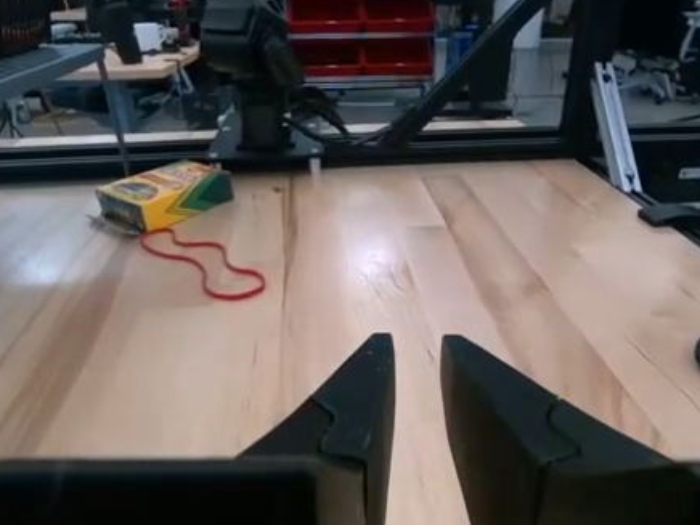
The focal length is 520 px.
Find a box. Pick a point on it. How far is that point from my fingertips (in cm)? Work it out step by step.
Where the fingertips would meet: pixel (420, 362), depth ≈ 11.0 cm
Box: pixel (169, 193), depth ≈ 45.3 cm
Forward = object depth - fingertip depth = 45.3 - 11.0 = 34.3 cm
Right of the fingertips ≈ -18.7 cm
Down from the fingertips ≈ -8.7 cm
Total distance = √(forward² + right² + down²) = √(34.3² + (-18.7)² + (-8.7)²) = 40.0 cm
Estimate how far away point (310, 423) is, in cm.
6.8
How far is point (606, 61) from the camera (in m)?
0.559
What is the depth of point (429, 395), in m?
0.276
